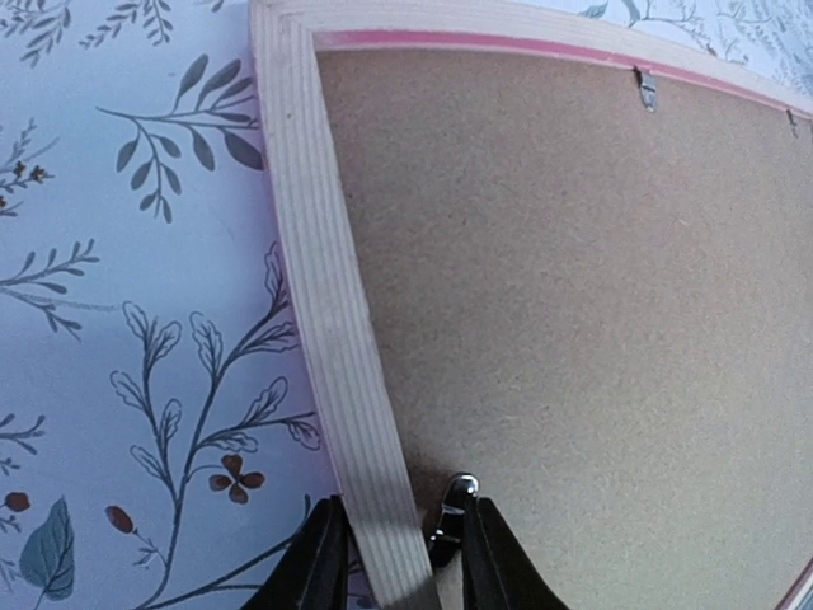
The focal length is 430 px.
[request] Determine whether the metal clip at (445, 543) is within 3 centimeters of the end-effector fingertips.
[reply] yep
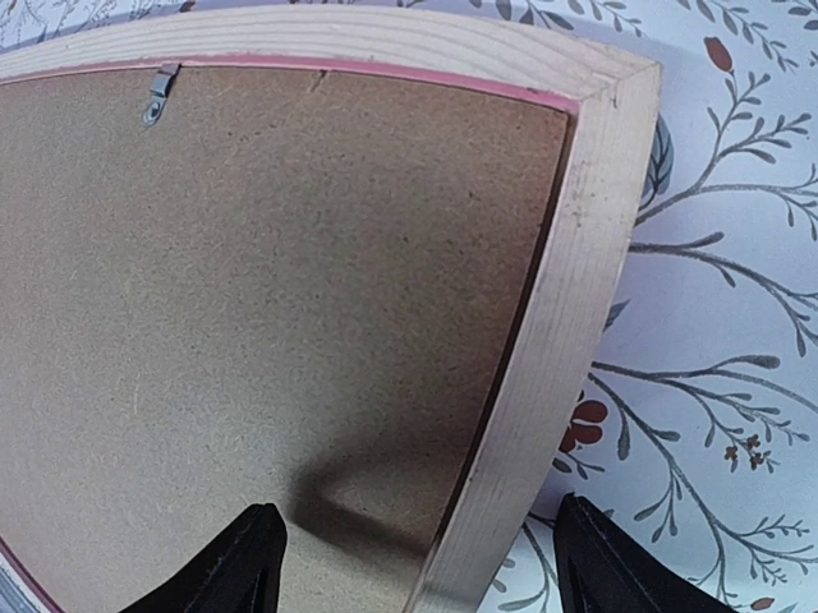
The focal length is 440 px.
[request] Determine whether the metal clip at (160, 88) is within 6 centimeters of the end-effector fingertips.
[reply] nope
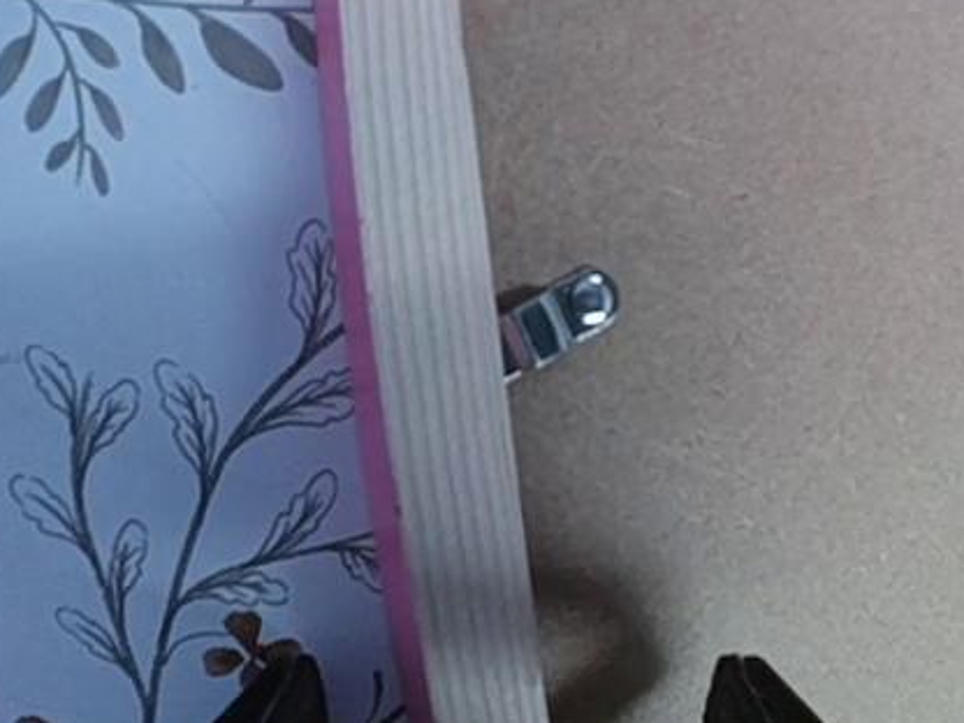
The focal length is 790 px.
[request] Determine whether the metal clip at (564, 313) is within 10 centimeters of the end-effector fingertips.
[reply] yep
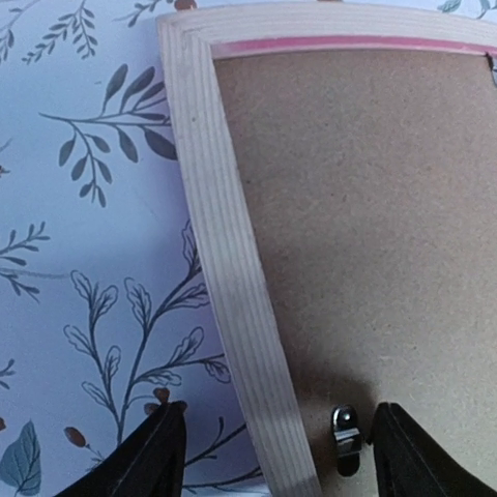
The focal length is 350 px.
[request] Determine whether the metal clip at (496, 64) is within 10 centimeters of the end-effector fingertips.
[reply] nope
